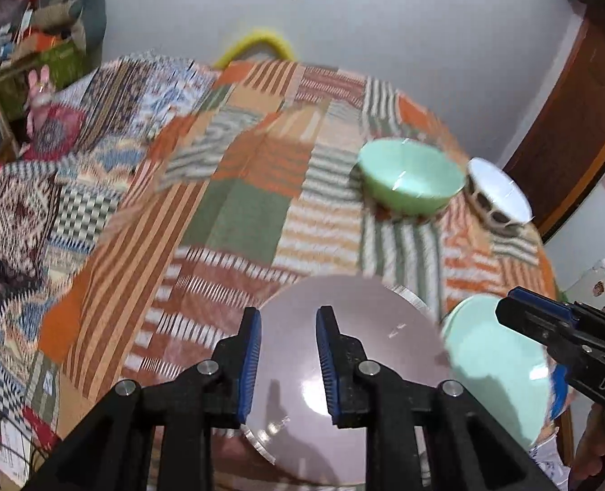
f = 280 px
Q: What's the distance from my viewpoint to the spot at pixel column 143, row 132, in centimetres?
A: 55.9 centimetres
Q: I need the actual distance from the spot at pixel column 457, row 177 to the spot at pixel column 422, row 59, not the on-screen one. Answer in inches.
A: 59.5 inches
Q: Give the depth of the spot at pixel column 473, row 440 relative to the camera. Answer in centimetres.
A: 4.9 centimetres
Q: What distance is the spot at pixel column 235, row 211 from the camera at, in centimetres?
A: 28.9 centimetres
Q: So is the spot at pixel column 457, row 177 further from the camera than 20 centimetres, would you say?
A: yes
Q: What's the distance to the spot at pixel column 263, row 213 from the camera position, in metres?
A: 0.297 metres
